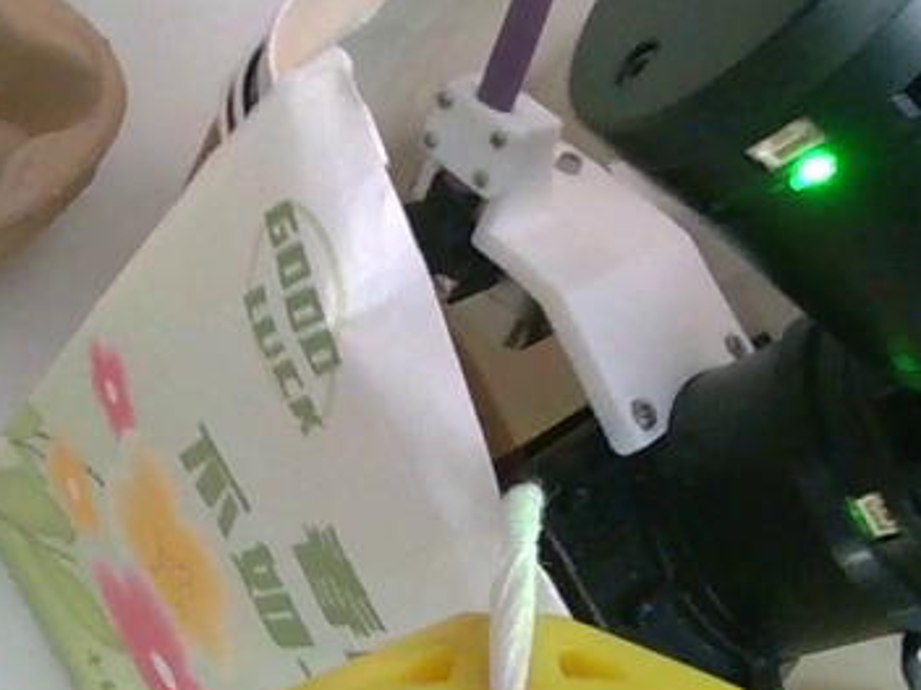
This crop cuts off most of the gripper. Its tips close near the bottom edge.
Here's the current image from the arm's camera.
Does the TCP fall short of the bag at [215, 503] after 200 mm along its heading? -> no
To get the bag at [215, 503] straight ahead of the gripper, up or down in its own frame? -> down
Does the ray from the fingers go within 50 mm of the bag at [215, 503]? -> no
